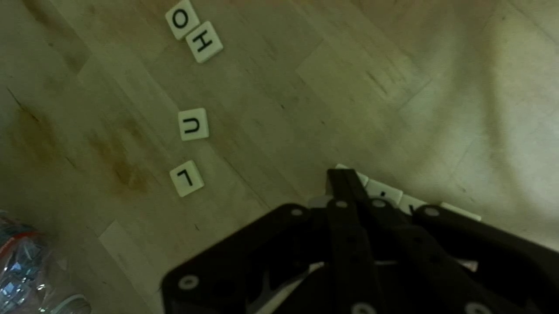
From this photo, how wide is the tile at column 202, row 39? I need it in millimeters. About 19 mm.
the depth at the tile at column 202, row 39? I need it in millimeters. About 197 mm.
